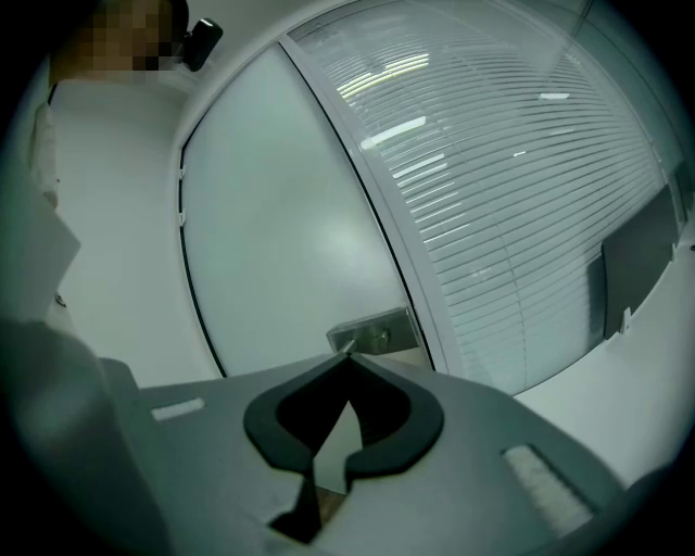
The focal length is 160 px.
How much distance lies between the surface at (x=298, y=346) and the surface at (x=300, y=278), point to point (millimetres)? Just the number. 197
camera to the surface at (x=266, y=232) distance pls
Answer in millimetres. Just the number. 422
In terms of distance from the camera, by what margin does the surface at (x=298, y=346) exceed the surface at (x=380, y=124) (millimetres)? Just the number. 143
So how far away from us is the surface at (x=494, y=241) in this picture (millimetres)? Just the number. 249
Less than 200 mm from the camera: is that where the surface at (x=300, y=278) is? No
Which of the two, the surface at (x=341, y=286) or the surface at (x=418, y=289), is further from the camera? surface at (x=341, y=286)
